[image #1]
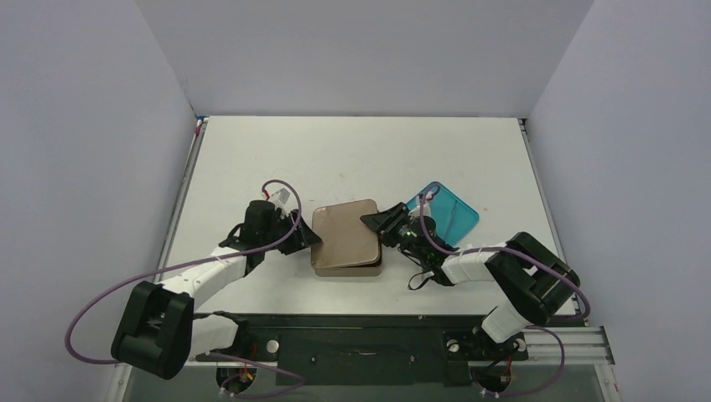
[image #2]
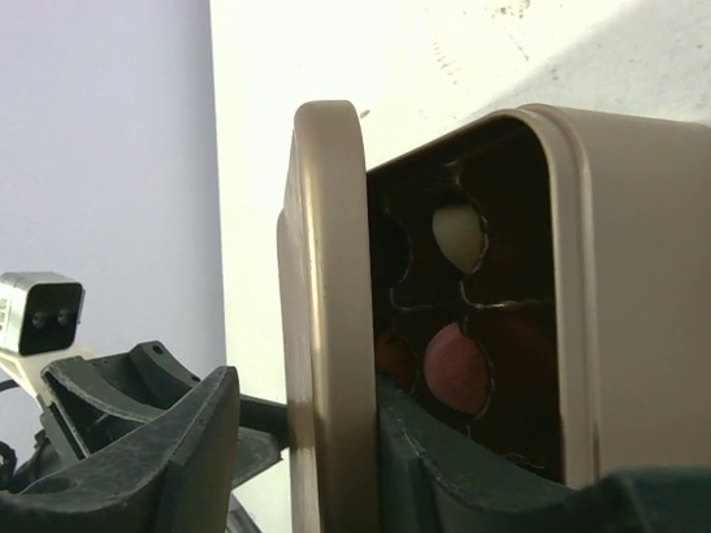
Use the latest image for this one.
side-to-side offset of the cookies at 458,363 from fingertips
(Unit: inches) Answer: 2 inches to the right
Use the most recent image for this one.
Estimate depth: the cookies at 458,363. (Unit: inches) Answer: 7 inches
